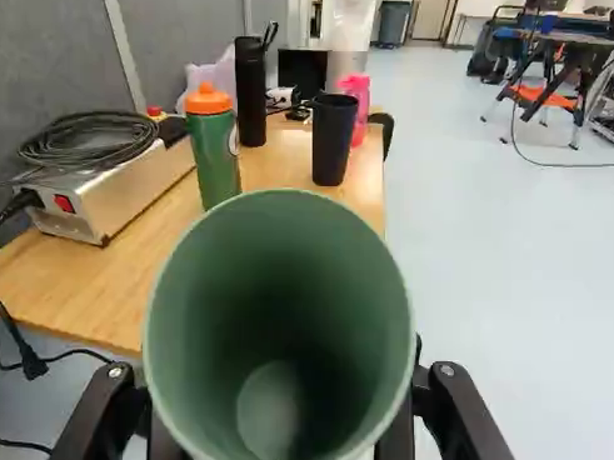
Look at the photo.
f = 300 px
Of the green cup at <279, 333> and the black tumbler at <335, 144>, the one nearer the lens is the green cup.
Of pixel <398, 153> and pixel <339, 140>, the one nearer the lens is pixel <339, 140>.
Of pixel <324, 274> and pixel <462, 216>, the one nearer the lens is pixel <324, 274>.
